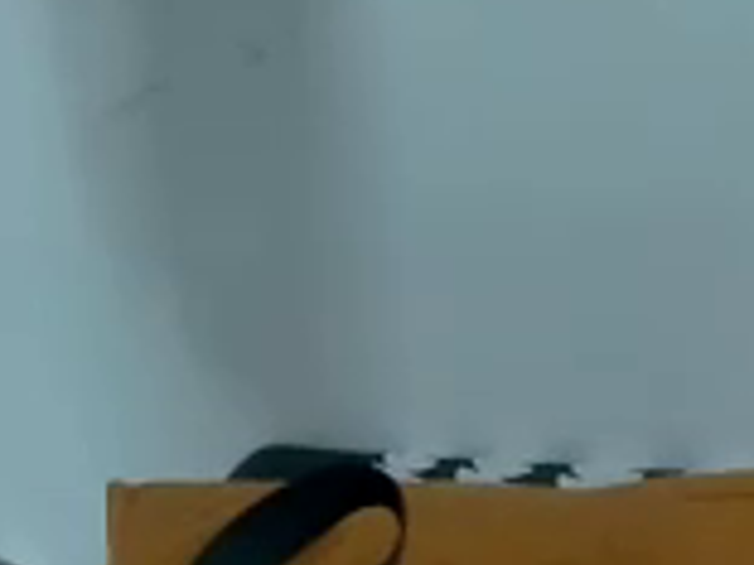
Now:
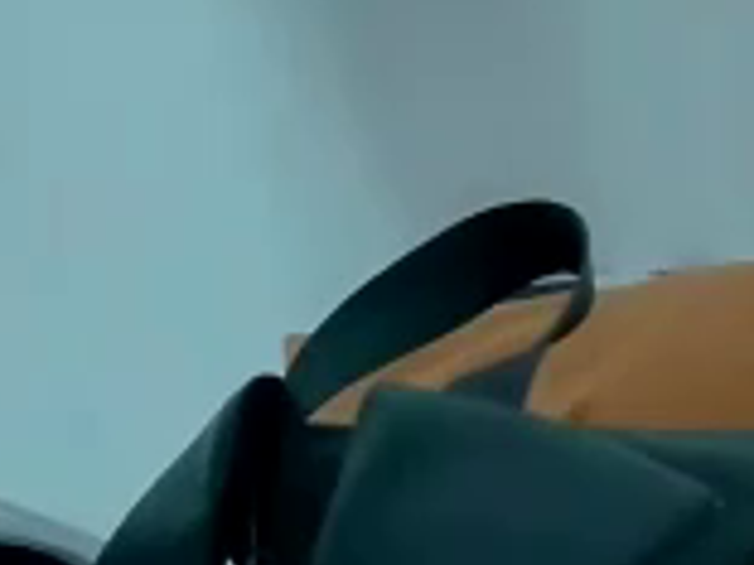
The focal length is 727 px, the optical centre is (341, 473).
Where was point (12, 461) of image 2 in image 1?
out of view
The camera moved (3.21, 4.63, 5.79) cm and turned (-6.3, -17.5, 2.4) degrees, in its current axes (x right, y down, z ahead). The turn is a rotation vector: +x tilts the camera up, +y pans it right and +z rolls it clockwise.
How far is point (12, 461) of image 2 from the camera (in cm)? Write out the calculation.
In image 1: out of view, so can't triangulate
Estimated depth ~ 111.7 cm
